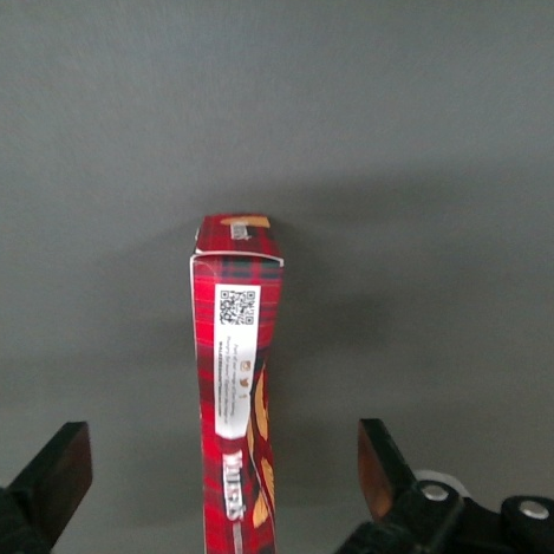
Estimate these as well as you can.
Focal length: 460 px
Measured from the fingertips, the box at column 238, row 378 is 4.6 centimetres away.
